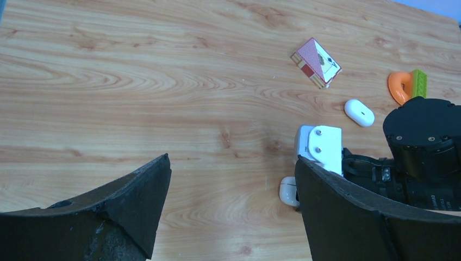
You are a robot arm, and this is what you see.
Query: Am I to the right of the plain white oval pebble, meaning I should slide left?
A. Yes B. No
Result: B. No
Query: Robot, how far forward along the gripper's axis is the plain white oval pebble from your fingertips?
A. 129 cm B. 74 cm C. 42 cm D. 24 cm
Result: D. 24 cm
